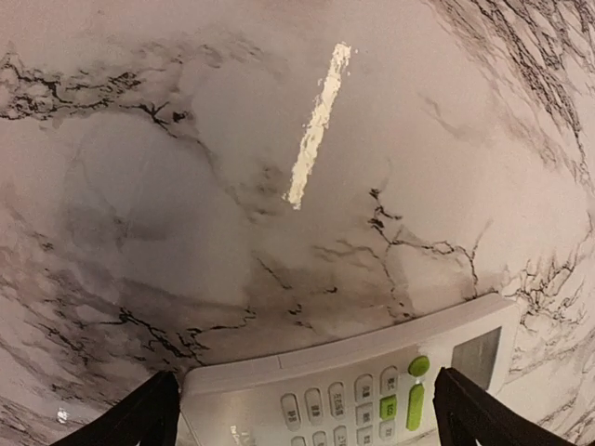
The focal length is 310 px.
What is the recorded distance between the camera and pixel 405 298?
112 mm

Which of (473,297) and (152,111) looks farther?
(473,297)

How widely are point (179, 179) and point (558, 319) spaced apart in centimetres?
21.3

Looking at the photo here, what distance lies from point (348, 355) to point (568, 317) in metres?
0.165

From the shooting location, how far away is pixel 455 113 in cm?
10.1

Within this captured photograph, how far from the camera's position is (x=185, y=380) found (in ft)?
0.308

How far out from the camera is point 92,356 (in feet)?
0.298

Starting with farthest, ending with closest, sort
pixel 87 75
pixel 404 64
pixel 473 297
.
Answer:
pixel 473 297, pixel 404 64, pixel 87 75

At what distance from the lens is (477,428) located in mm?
63

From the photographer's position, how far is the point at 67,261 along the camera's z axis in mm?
83

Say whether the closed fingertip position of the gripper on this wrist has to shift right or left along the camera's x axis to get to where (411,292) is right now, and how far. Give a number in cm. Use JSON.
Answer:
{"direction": "right", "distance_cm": 3.9}

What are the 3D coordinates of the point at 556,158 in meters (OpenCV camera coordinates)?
(0.125, -0.035, 0.118)

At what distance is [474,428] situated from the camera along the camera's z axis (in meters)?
0.065

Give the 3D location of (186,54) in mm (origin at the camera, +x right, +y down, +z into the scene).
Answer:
(-35, -52, 79)

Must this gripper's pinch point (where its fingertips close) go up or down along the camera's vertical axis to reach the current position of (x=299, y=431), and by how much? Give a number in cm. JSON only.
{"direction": "down", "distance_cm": 1.7}

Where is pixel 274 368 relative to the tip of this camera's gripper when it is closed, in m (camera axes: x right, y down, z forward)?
(-0.010, -0.008, 0.003)

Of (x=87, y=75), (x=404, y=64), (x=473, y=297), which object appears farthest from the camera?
(x=473, y=297)

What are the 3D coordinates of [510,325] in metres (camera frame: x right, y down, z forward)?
(0.088, 0.041, 0.109)

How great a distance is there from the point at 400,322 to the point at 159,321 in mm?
88

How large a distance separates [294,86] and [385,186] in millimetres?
43

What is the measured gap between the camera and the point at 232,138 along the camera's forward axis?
88 millimetres

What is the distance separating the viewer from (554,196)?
0.122m

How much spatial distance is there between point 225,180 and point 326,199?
32 mm

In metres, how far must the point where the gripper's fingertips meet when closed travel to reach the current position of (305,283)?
0.036

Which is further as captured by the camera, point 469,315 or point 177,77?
point 469,315

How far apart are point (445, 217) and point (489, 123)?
0.143ft
